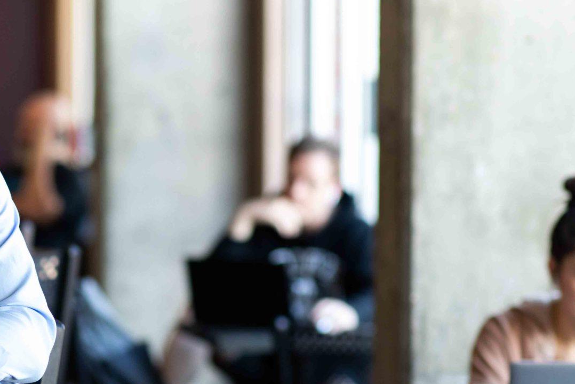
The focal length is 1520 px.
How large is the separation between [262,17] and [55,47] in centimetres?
570

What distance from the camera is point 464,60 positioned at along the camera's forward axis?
331 centimetres

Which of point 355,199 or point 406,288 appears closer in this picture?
point 406,288

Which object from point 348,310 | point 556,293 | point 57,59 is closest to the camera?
point 556,293

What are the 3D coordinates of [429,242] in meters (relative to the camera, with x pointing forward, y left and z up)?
(3.30, -0.30, -0.11)

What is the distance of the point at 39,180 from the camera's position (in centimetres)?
666

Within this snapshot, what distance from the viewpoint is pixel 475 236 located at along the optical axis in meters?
3.33

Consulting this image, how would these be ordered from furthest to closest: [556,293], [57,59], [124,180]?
[57,59] > [124,180] > [556,293]

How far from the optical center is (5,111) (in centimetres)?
1297

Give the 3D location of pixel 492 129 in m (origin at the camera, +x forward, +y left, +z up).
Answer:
(3.33, -0.44, 0.13)

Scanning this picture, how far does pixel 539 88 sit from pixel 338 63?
3001mm

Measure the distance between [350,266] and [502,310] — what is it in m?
1.85

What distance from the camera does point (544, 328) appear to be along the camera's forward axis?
3.07m

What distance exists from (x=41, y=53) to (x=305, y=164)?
8.11 metres

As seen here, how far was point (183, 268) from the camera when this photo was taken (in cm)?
688

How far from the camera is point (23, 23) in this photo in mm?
13024

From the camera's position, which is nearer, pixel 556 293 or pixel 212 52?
pixel 556 293

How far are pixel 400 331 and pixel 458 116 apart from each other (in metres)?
0.48

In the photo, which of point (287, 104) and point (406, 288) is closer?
point (406, 288)

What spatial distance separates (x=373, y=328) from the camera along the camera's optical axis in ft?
13.8

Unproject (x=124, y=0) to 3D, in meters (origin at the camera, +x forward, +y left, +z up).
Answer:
(6.75, 0.72, 0.85)

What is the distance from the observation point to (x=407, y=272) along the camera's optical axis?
3.30m

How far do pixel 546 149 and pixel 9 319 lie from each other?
1543 mm
